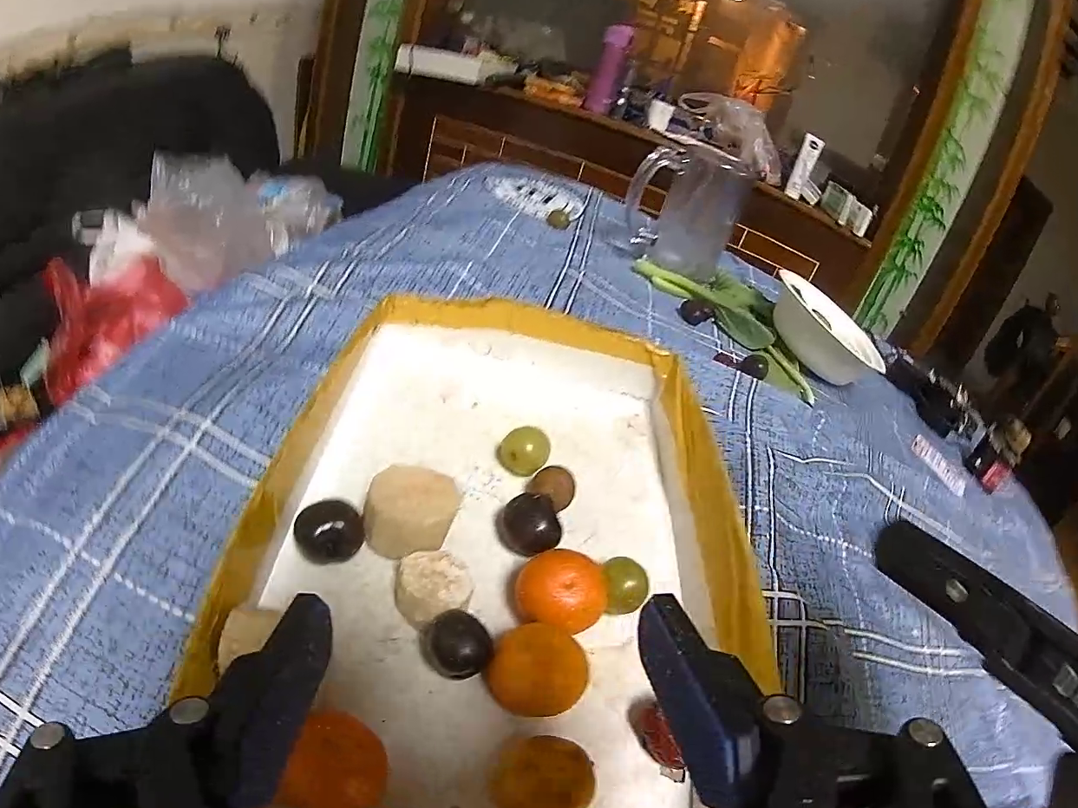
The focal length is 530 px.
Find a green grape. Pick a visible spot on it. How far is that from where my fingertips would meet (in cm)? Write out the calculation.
Where the fingertips would meet: pixel (485, 598), depth ≈ 13.1 cm
Green grape: pixel (524, 449), depth ≈ 26.1 cm
Forward = object depth − fingertip depth = 26.1 − 13.1 = 13.0 cm
Right of the fingertips ≈ 1.9 cm
Down from the fingertips ≈ -4.0 cm
Distance = √(forward² + right² + down²) = √(13.0² + 1.9² + (-4.0)²) = 13.7 cm
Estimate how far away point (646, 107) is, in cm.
101.4
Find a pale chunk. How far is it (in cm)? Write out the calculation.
Position in the image: (413, 504)
Opposite edges: (398, 559), (421, 467)
Span in the image = √((421 − 398)² + (559 − 467)²) = 95 px
Real span ≈ 3.8 cm
Distance from the camera = focal length × real span ÷ span in the image = 530 × 3.8 ÷ 95 = 21.2 cm
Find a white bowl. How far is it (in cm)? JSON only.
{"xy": [818, 331], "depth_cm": 41.5}
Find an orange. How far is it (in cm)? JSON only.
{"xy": [563, 589], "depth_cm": 19.5}
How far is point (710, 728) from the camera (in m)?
0.071
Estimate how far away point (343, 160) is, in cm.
140.1
